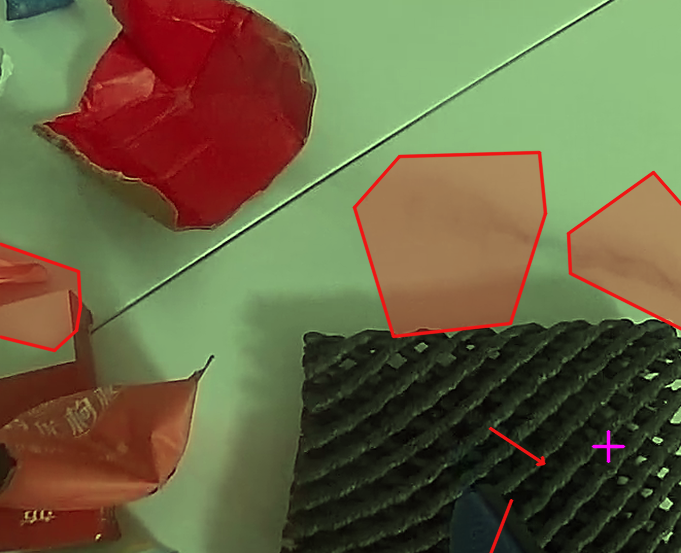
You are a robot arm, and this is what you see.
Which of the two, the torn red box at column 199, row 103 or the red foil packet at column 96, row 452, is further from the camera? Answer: the torn red box
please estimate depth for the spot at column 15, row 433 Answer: ~13.5 centimeters
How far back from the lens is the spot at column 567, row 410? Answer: ~17.4 centimeters
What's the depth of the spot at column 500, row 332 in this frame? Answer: ~20.6 centimeters
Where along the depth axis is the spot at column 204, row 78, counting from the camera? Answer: ~23.4 centimeters
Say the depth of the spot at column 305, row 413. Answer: ~18.1 centimeters
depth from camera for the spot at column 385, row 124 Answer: ~24.1 centimeters
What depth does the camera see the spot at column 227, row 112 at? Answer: ~23.1 centimeters
